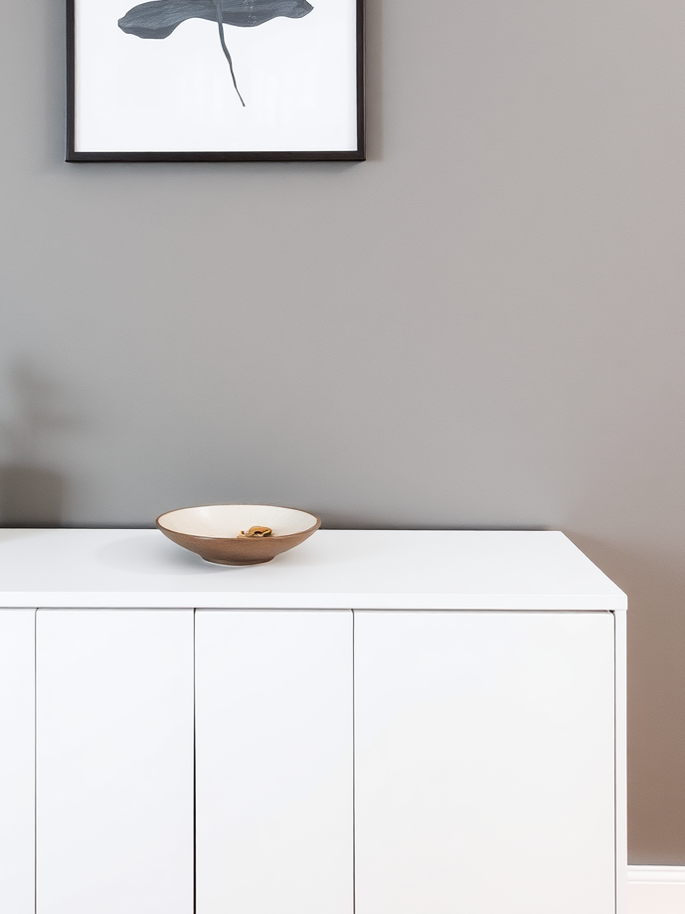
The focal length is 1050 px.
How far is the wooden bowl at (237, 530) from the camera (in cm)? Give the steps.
Edges: (156, 526), (321, 526)
Real span ≈ 27.1 cm
Apparent span = 321 - 156 = 165 px
Distance from the camera = focal length × real span / apparent span = 1050 × 27.1 / 165 = 172.5 cm
